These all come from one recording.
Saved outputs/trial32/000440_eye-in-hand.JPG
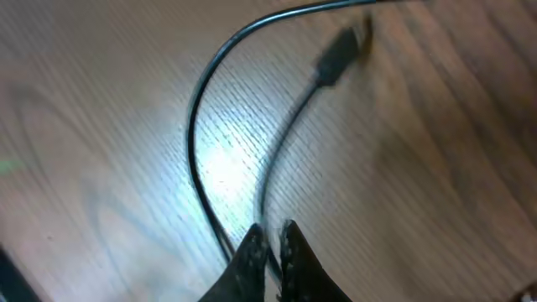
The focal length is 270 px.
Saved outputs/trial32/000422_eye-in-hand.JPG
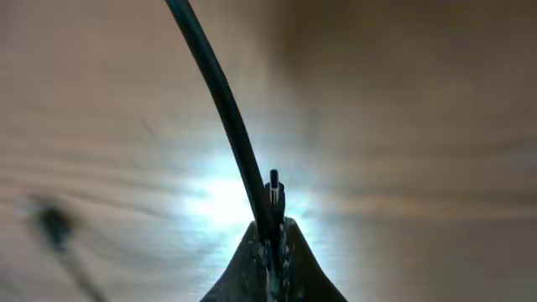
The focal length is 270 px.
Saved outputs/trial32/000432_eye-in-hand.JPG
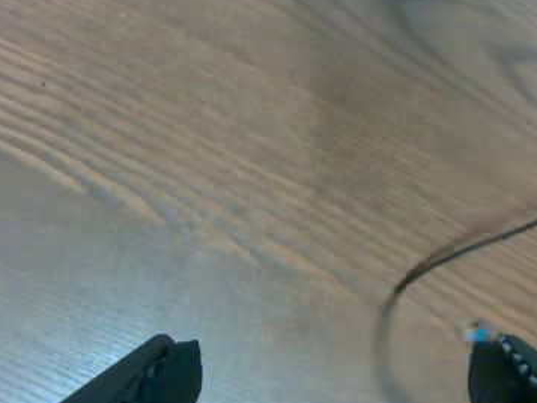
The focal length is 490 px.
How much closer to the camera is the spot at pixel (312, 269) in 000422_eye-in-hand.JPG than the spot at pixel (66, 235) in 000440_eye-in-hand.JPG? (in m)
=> 0.193 metres
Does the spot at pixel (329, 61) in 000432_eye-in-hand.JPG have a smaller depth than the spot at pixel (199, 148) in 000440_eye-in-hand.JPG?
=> no
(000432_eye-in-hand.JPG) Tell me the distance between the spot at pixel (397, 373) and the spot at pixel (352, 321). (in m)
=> 0.055 metres
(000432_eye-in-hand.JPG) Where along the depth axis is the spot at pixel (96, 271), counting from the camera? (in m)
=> 0.370 metres
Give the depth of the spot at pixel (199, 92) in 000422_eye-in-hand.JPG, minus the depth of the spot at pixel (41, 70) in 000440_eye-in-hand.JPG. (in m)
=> -0.064 metres
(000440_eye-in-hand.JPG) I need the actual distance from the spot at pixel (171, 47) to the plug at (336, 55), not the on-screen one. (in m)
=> 0.108 metres
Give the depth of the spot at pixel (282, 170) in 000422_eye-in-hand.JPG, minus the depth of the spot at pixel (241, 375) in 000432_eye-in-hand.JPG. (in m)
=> -0.197 metres
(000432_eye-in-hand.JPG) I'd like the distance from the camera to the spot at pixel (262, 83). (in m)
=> 0.394 metres
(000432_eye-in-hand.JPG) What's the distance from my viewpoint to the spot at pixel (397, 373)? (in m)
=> 0.374 metres
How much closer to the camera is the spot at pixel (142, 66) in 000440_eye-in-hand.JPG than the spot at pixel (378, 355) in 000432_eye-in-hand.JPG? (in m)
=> 0.184 metres
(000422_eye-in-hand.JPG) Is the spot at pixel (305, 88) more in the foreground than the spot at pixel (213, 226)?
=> yes
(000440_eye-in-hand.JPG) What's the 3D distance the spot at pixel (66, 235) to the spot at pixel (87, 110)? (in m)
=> 0.129 metres
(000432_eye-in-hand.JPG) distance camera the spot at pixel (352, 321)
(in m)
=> 0.377 metres
